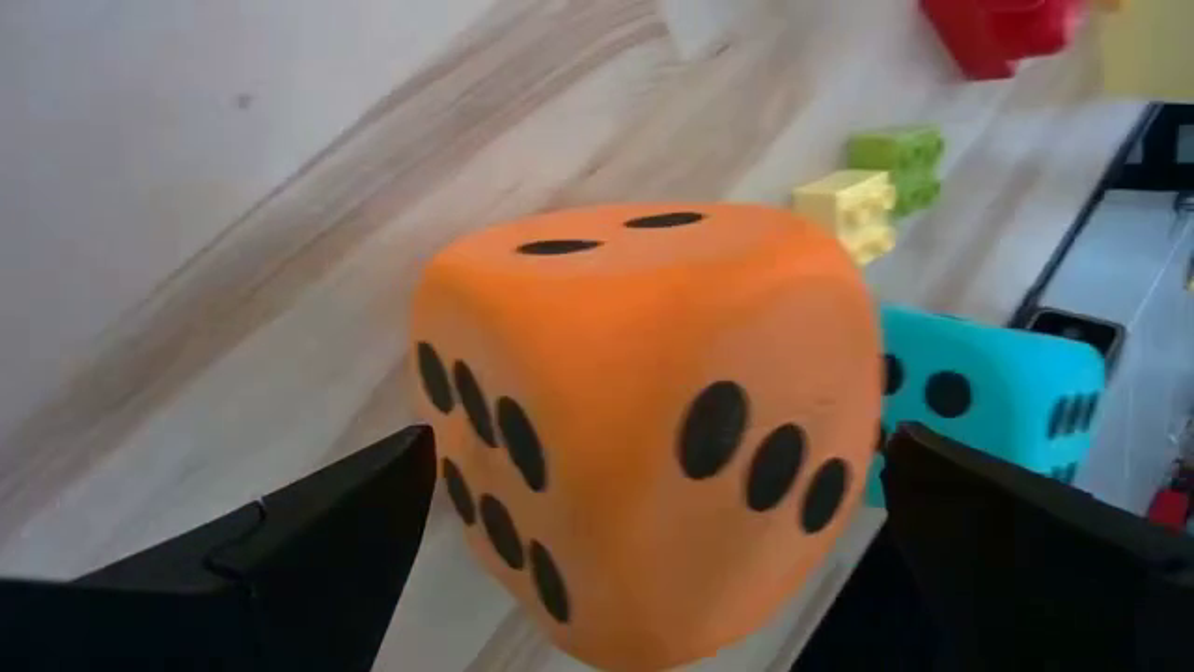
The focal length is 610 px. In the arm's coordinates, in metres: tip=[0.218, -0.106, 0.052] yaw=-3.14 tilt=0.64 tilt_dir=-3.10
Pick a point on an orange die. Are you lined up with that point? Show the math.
Orange die: pixel (642, 420)
Spot straight below the gripper: (658, 447)
Error right in the image ≈ -0.013 m
Error up in the image ≈ 0.014 m
Image right, in the arm's axes = (cos(yaw), sin(yaw)) = (cos(-3.14), sin(-3.14)) = (-1.000, -0.002)
Image up, in the arm's axes = (-sin(yaw), cos(yaw)) = (0.002, -1.000)
Move = error right · image right + error up · image up = -0.013 · (-1.000, -0.002) + 0.014 · (0.002, -1.000) = (0.013, -0.014) m
New position = tip + move = (0.218, -0.106) + (0.013, -0.014) = (0.231, -0.120) m
Length of the move = √(0.013² + (-0.014)²) = 0.019 m
Lined up (within 0.02 m)? 0.019 < 0.02, so yes
